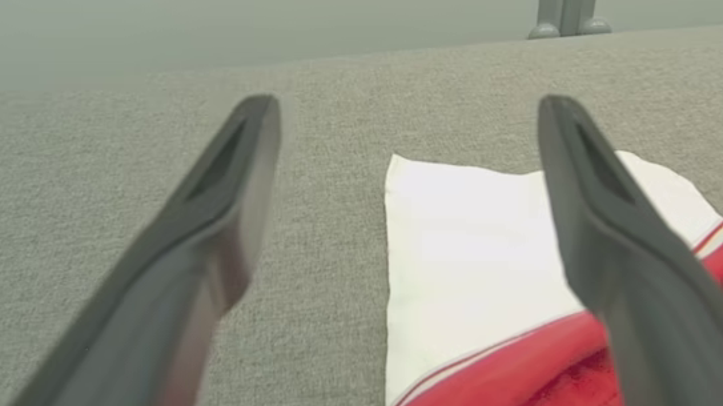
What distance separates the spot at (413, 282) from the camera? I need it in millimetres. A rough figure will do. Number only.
261

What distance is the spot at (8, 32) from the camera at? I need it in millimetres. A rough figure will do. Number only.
679

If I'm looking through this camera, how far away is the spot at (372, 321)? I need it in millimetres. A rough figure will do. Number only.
255

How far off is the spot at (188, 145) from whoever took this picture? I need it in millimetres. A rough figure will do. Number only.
352

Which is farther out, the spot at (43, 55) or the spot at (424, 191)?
spot at (43, 55)

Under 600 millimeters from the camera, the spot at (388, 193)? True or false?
True

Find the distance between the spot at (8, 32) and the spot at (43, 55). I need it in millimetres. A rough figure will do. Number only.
41

